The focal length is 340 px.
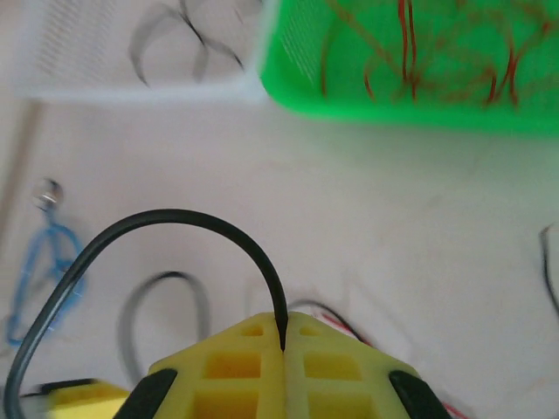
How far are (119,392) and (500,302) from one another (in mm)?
320

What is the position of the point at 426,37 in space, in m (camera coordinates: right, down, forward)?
(0.150, -0.173, 0.344)

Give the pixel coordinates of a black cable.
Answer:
(175,214)

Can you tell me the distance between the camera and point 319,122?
1.230 feet

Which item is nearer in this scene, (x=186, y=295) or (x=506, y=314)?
(x=506, y=314)

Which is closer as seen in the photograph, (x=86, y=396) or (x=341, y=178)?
(x=86, y=396)

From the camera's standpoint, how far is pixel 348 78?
0.367 metres

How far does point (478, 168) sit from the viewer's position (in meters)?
0.312

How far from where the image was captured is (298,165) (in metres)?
0.375

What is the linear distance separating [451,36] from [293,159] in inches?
7.75

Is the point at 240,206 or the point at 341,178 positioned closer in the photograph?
the point at 341,178

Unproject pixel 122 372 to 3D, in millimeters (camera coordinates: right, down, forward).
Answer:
(-188, 197, 411)

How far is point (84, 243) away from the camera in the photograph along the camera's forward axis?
1.533 ft

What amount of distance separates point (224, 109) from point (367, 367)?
0.396 m

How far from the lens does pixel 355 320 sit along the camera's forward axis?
12.93 inches

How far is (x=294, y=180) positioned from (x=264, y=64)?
0.415 ft

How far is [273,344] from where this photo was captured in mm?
74

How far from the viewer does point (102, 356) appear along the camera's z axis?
426mm
